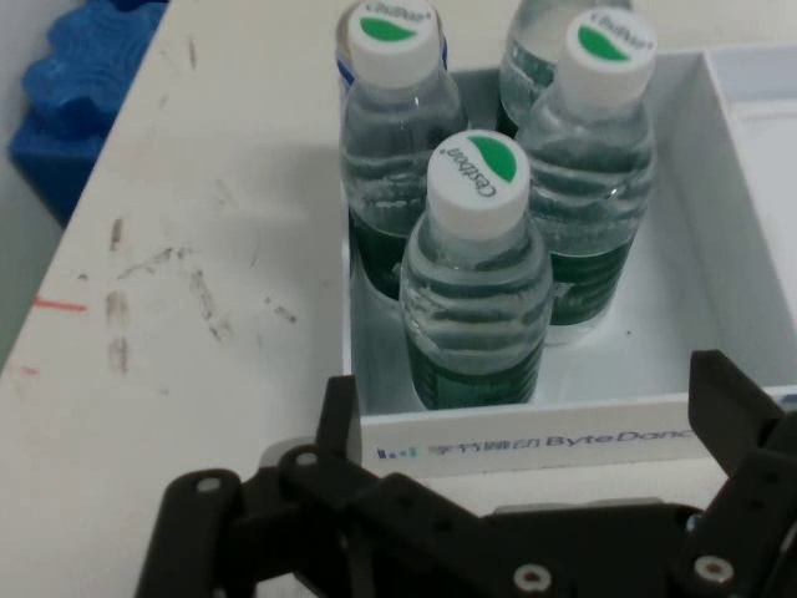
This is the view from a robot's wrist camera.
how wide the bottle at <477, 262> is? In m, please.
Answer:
approximately 0.052m
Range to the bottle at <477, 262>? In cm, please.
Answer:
approximately 24.8cm
